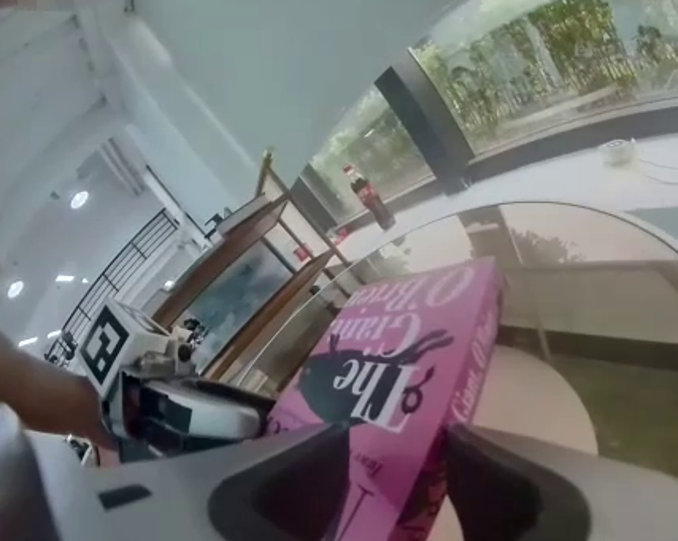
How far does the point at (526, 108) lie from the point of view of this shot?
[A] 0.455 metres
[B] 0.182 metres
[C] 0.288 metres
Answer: A
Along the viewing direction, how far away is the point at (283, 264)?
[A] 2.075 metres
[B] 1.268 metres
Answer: B
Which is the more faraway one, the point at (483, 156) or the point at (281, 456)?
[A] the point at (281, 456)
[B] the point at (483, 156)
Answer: B
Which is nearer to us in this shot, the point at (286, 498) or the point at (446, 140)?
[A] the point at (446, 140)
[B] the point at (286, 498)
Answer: B
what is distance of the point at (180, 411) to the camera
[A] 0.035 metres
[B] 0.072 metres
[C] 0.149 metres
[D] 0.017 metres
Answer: C
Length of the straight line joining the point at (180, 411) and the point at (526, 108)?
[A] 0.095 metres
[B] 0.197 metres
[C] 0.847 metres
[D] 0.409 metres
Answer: C
